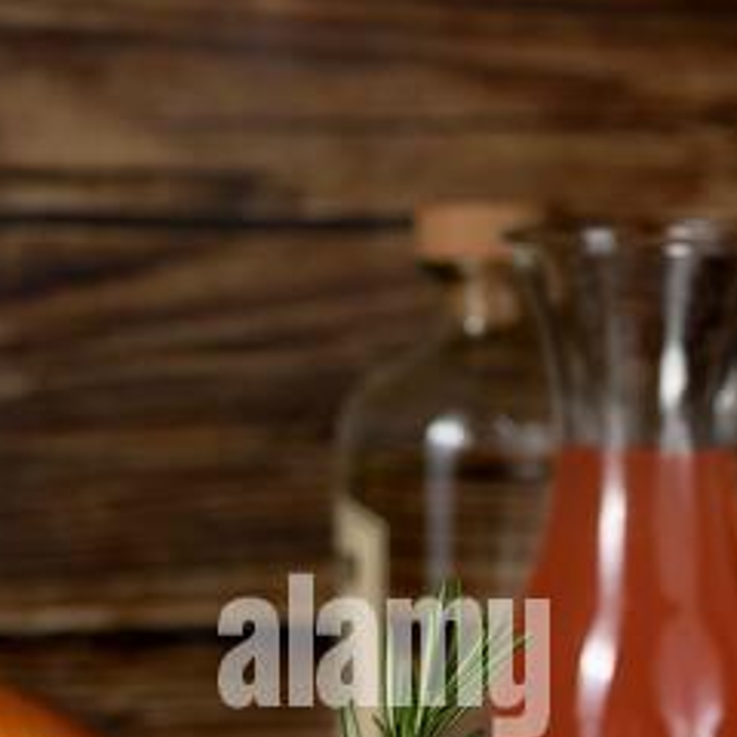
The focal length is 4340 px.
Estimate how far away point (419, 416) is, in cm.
141.9
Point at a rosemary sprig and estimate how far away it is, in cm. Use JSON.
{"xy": [419, 726], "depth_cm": 101.4}
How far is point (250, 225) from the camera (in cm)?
152.8
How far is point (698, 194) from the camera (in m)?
1.542
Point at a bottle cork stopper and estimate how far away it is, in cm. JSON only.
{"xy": [468, 231], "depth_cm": 139.8}
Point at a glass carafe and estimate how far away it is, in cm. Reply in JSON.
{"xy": [661, 618], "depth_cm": 120.0}
